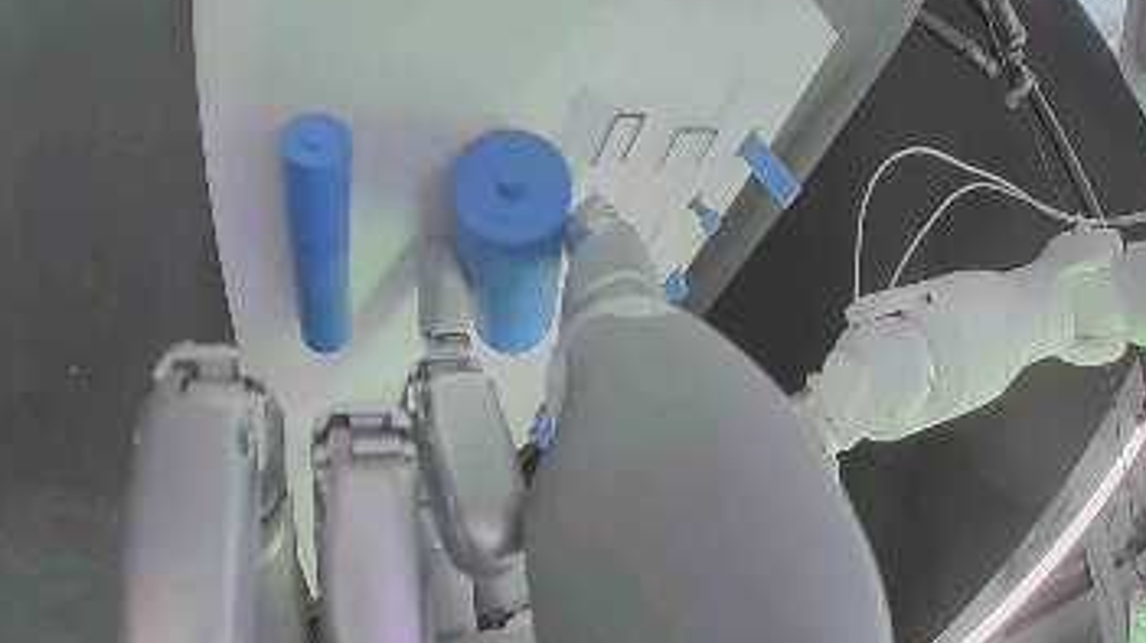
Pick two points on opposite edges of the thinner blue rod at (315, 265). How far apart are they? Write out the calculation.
True size ≈ 4.9 cm
Opposite edges: (315, 115), (315, 350)
Apparent size = 350 − 115 = 235 px
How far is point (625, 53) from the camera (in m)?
0.128
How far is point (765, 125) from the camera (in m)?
0.272
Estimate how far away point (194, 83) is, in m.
0.057
